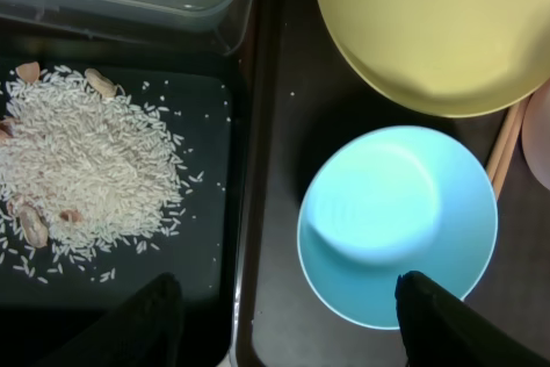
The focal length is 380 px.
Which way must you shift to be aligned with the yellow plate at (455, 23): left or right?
right
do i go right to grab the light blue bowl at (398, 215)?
yes
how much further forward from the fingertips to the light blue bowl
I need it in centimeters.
~14.6 cm
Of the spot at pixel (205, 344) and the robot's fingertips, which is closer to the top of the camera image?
the robot's fingertips
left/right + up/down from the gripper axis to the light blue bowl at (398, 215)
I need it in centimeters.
7.7 cm right / 7.8 cm down
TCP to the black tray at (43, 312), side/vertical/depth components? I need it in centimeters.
15.7 cm left / 12.3 cm down / 10.1 cm forward
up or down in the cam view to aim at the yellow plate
up
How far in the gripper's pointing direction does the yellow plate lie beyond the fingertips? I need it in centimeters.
~19.2 cm
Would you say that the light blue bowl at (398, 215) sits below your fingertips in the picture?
no
